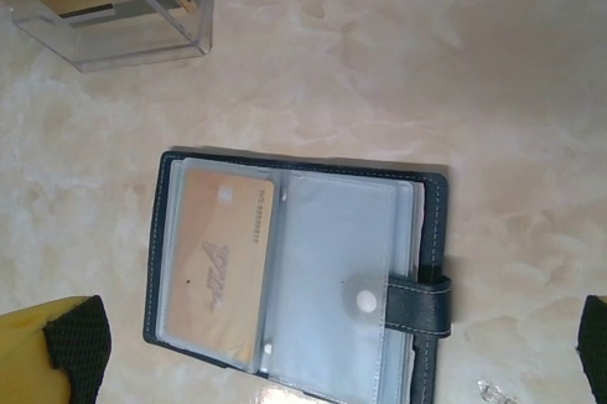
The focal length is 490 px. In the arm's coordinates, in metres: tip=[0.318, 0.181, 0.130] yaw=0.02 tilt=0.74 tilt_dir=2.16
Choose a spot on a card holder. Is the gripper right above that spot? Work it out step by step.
Card holder: pixel (354, 307)
Going straight down, the gripper lands at: (470, 261)
Error right in the picture ≈ -0.047 m
Error up in the picture ≈ -0.020 m
Picture right, in the arm's axes = (cos(yaw), sin(yaw)) = (cos(0.02), sin(0.02)) = (1.000, 0.020)
Picture up, in the arm's axes = (-sin(yaw), cos(yaw)) = (-0.020, 1.000)
Move = error right × picture right + error up × picture up = -0.047 × (1.000, 0.020) + (-0.020) × (-0.020, 1.000) = (-0.047, -0.021) m
Target = tip + move = (0.318, 0.181) + (-0.047, -0.021) = (0.271, 0.160) m
Length of the move = √((-0.047)² + (-0.021)²) = 0.051 m
Lined up (within 0.02 m)? 0.051 ≥ 0.02, so no
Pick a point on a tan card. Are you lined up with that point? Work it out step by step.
Tan card: pixel (222, 231)
Going straight down, the gripper lands at: (470, 261)
Error right in the picture ≈ -0.117 m
Error up in the picture ≈ 0.011 m
Picture right, in the arm's axes = (cos(yaw), sin(yaw)) = (cos(0.02), sin(0.02)) = (1.000, 0.020)
Picture up, in the arm's axes = (-sin(yaw), cos(yaw)) = (-0.020, 1.000)
Move = error right × picture right + error up × picture up = -0.117 × (1.000, 0.020) + 0.011 × (-0.020, 1.000) = (-0.117, 0.009) m
Target = tip + move = (0.318, 0.181) + (-0.117, 0.009) = (0.201, 0.190) m
Length of the move = √((-0.117)² + 0.009²) = 0.117 m
Lined up (within 0.02 m)? 0.117 ≥ 0.02, so no
